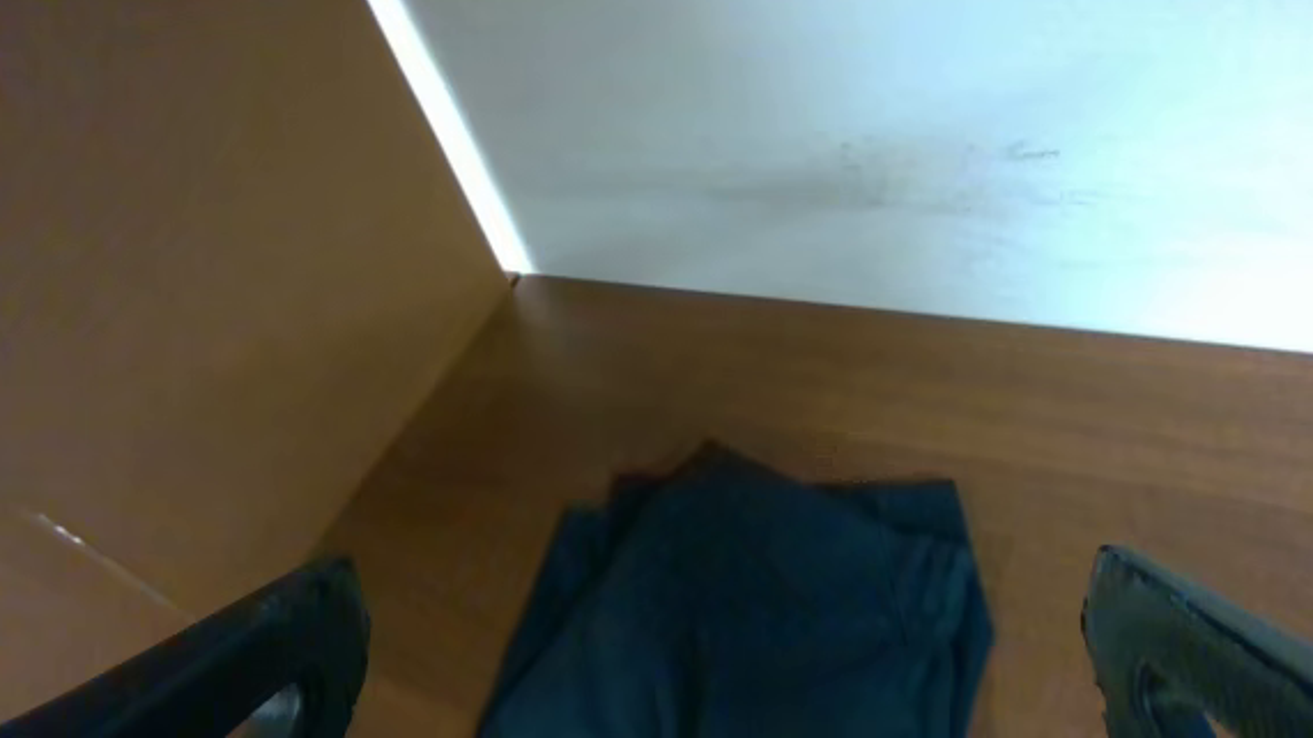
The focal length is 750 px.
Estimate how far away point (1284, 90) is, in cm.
45.2
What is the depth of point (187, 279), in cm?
52.5
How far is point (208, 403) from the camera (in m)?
0.545
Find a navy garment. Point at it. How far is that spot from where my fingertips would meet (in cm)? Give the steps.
Where the fingertips would meet: pixel (724, 589), depth ~ 9.5 cm
Navy garment: pixel (757, 608), depth ~ 47.1 cm
Forward = object depth - fingertip depth = 47.1 - 9.5 = 37.6 cm
Right of the fingertips ~ 1.7 cm
Down from the fingertips ~ 14.5 cm
Total distance = sqrt(forward**2 + right**2 + down**2) = sqrt(37.6**2 + 1.7**2 + 14.5**2) = 40.3 cm
